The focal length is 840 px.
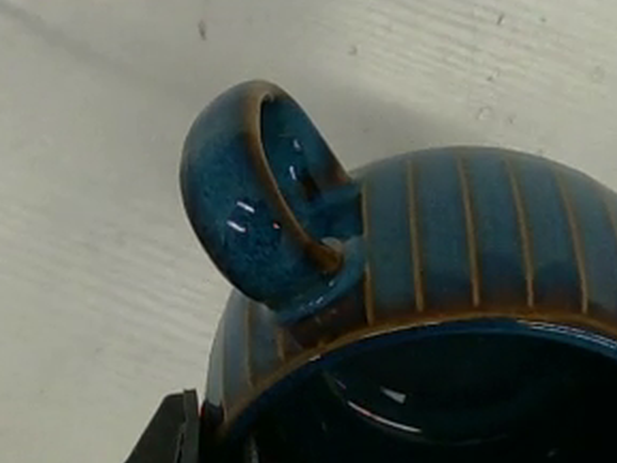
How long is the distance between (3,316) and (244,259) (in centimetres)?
15.2

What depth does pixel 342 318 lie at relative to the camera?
0.114 metres

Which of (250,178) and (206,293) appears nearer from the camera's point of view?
(250,178)

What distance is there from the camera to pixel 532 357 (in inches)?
6.63

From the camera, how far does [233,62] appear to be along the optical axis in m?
0.223

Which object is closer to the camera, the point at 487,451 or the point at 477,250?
the point at 477,250

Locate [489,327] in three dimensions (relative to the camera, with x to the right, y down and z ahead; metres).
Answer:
(0.023, 0.012, 0.108)

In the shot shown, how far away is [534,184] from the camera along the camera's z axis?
0.423ft

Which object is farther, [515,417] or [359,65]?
[359,65]

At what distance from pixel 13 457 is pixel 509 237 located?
0.622ft

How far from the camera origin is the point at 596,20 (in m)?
0.224

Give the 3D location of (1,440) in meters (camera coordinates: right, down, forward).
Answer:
(-0.095, 0.065, 0.248)

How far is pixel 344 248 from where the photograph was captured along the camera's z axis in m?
0.125

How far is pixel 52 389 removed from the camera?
0.244 metres

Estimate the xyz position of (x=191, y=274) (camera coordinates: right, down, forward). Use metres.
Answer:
(-0.034, 0.012, 0.237)

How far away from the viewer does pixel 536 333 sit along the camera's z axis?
0.108m

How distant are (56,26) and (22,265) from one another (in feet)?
0.220

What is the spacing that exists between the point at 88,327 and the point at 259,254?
0.469 ft

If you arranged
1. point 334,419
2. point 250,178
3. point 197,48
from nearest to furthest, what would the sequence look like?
point 250,178, point 334,419, point 197,48

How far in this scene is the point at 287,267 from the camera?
11.4 centimetres

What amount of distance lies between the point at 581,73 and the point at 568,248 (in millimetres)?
123

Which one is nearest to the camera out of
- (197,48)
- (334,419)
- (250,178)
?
(250,178)

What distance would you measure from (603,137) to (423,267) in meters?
0.135
